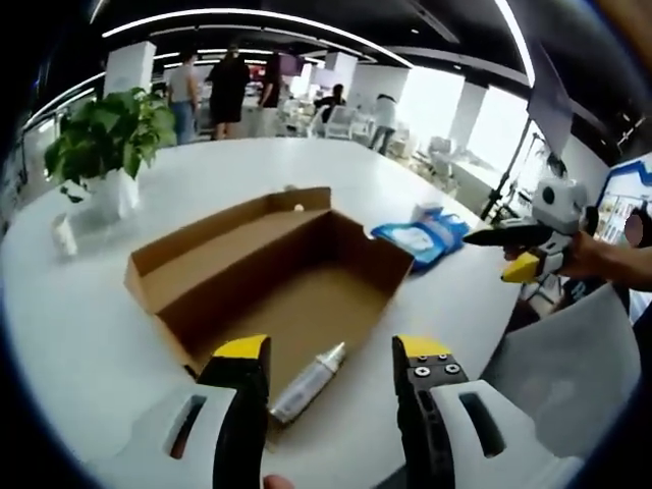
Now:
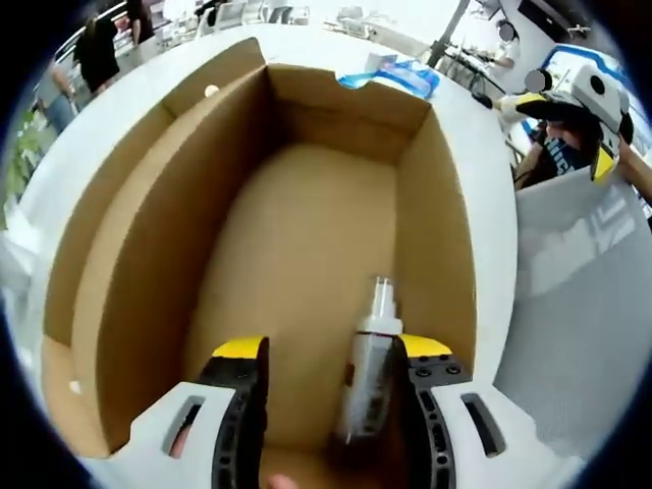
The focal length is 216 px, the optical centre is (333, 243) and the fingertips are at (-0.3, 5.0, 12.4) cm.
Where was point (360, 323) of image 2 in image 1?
[319, 359]
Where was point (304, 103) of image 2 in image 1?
[345, 238]
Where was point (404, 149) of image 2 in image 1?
[393, 287]
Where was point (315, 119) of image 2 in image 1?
[348, 250]
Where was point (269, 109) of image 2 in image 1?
[325, 235]
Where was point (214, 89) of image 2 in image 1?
[300, 208]
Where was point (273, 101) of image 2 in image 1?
[329, 231]
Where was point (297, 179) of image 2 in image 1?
[324, 282]
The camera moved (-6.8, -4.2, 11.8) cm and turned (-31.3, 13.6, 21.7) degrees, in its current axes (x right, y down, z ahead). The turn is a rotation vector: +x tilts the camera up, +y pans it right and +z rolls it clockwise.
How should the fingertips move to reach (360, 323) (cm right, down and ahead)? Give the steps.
Same point in image 1: (319, 359)
Lens distortion: too large to triangulate
Depth by eye ≈ 13.4 cm
Right of the camera ≈ 1.7 cm
Down from the camera ≈ 5.2 cm
Offset = (right, down, depth) − fingertips = (1.7, 5.2, 13.4) − (-0.3, 5.0, 12.4) = (2.0, 0.2, 1.0) cm
Is that point where the fingertips would close? maybe
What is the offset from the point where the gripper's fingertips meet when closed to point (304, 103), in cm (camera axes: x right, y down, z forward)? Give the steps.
Same point in image 1: (345, 238)
Lens distortion: too large to triangulate
Depth by eye ≈ 16.7 cm
Right of the camera ≈ -2.7 cm
Down from the camera ≈ -12.8 cm
Offset = (right, down, depth) − fingertips = (-2.7, -12.8, 16.7) − (-0.3, 5.0, 12.4) = (-2.4, -17.8, 4.3) cm
Is that point where the fingertips would close? no
